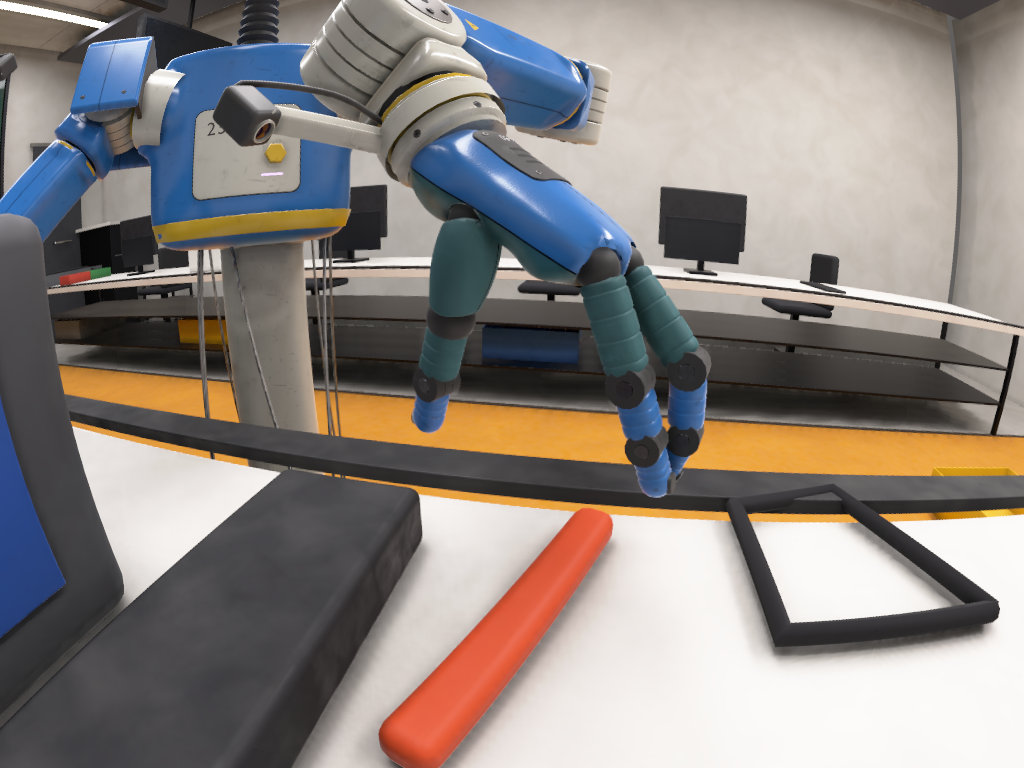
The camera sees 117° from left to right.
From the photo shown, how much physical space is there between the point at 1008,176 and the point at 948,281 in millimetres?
1338

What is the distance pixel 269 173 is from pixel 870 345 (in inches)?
124.08

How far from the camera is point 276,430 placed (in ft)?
1.545

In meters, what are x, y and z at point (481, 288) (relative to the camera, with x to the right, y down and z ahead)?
(-0.013, -0.039, 0.204)

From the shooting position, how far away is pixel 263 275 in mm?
802

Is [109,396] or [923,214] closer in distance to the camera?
[109,396]

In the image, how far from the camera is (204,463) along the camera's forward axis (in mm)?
423

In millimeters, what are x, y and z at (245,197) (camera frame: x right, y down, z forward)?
(-362, -253, 585)

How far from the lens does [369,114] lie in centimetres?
20.3

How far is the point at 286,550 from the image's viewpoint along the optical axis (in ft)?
0.805

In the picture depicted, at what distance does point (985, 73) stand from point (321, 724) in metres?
6.396

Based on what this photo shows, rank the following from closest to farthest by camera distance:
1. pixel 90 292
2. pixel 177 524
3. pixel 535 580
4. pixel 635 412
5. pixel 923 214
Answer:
pixel 635 412, pixel 535 580, pixel 177 524, pixel 923 214, pixel 90 292

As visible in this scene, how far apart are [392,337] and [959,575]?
3.378 metres

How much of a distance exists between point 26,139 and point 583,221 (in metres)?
7.563

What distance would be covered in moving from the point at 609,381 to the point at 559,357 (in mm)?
2638

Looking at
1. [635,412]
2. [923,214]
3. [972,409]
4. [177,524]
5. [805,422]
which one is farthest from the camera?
[923,214]

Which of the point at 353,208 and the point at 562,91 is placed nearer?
the point at 562,91

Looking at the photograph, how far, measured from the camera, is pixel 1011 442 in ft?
7.097

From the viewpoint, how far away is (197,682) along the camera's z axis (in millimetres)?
151

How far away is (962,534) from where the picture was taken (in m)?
0.298

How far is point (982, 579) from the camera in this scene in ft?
0.792

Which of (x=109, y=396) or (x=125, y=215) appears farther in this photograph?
(x=125, y=215)

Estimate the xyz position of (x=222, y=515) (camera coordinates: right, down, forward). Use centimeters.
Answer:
(-22.9, 10.4, 34.4)
